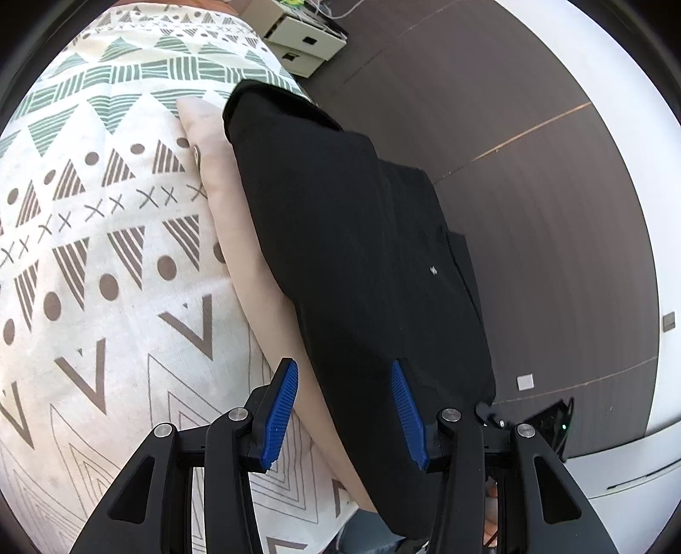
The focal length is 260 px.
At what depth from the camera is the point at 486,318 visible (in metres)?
1.036

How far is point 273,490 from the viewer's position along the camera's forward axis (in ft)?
0.461

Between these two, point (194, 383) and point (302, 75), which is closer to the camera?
point (194, 383)

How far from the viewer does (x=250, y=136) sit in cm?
12.9

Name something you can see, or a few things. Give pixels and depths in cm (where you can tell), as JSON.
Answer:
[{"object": "folded black garment", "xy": [341, 239], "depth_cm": 13.0}, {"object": "beige cushion", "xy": [238, 239], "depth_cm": 16.5}, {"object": "patterned bedspread", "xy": [107, 239]}]

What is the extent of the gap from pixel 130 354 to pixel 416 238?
22.8 centimetres

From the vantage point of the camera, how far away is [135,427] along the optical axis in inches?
3.80

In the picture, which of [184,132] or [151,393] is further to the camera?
[184,132]

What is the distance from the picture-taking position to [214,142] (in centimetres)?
16.7

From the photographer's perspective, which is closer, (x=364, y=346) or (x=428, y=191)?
(x=364, y=346)

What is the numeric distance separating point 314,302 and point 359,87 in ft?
4.407

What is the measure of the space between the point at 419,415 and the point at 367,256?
87mm

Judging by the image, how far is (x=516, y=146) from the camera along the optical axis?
0.714 m

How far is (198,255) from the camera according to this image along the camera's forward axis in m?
0.157

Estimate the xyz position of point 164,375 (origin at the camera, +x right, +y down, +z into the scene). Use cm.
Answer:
(-9.9, 4.5, 11.9)

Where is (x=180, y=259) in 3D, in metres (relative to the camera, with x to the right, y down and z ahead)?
(-0.104, -0.023, 0.147)

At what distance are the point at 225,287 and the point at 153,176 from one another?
4.23 inches

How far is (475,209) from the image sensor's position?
0.913 meters
